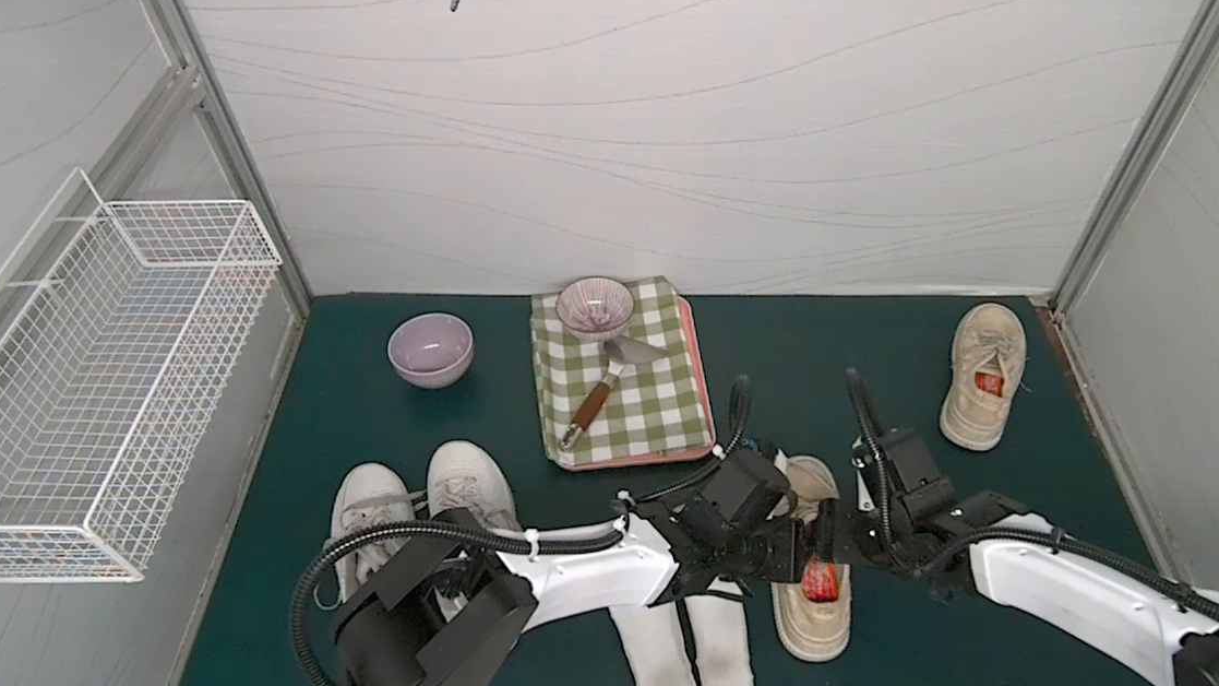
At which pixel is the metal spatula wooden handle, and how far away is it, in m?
(621, 350), 1.183 m
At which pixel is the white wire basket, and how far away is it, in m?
(54, 436), 0.694 m
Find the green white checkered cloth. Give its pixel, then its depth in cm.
(654, 407), 109.6 cm
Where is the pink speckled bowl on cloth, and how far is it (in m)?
(589, 306), 1.192 m
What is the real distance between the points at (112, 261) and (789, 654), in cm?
80.7
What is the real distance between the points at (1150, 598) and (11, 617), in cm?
90.0
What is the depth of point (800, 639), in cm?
86.3
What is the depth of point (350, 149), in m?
1.042
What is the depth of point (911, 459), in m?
0.712
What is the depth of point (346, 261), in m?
1.195
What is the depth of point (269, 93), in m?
0.991
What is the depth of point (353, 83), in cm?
98.5
